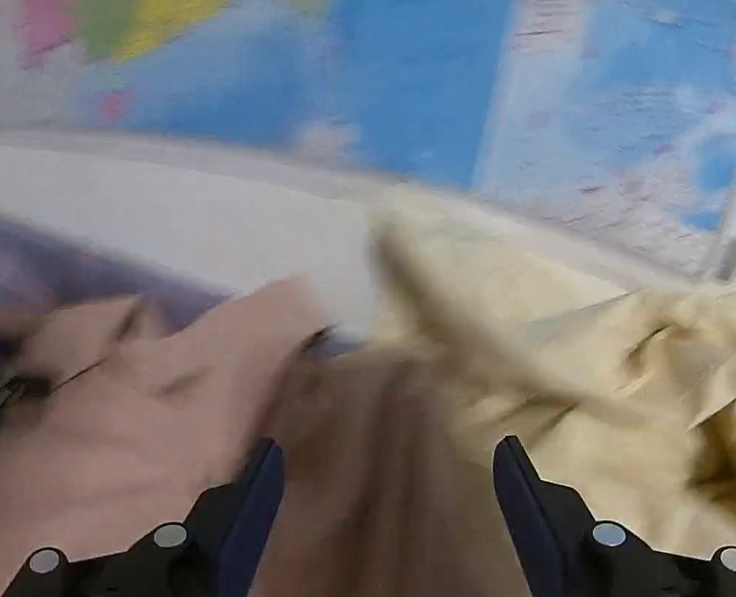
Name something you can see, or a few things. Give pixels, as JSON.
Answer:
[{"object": "crumpled cream-yellow garment", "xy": [717, 410]}]

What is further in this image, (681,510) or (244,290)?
(244,290)

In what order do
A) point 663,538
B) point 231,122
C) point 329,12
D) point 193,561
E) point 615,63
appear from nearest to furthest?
point 193,561 → point 663,538 → point 615,63 → point 329,12 → point 231,122

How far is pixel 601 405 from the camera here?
16.4 centimetres

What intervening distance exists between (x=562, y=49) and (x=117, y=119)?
33.1cm

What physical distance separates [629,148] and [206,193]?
0.280 m

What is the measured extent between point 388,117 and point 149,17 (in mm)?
207

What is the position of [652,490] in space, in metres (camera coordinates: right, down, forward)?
(0.111, 0.073, 0.142)

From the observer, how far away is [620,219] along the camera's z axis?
0.722 ft

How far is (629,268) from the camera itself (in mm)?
229

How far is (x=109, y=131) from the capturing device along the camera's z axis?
0.330m

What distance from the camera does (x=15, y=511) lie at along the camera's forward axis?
0.188 m

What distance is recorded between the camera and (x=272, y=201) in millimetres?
303

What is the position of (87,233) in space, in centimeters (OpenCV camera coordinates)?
(-27.9, -7.1, 39.4)

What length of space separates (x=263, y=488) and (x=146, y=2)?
1.139 feet

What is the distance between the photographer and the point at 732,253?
19.5cm

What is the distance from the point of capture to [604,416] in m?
0.164

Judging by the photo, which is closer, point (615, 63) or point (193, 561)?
point (193, 561)
